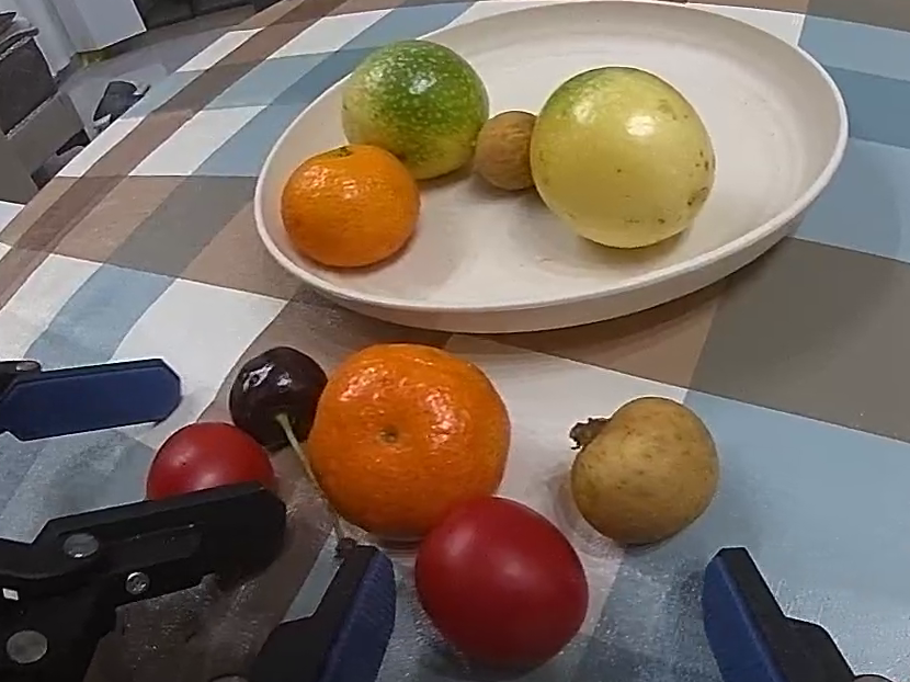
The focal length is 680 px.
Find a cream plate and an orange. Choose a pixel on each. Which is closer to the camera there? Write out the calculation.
Cream plate: at (492, 260), depth ~ 23.5 cm
Orange: at (407, 438), depth ~ 15.2 cm
Depths: 15.2 < 23.5
Closer: orange
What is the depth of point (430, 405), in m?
0.154
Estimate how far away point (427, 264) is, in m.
0.239
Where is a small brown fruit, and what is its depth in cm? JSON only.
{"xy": [499, 161], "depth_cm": 23.8}
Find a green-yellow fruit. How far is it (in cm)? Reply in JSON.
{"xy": [621, 151], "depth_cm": 18.7}
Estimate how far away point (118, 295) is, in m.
0.282
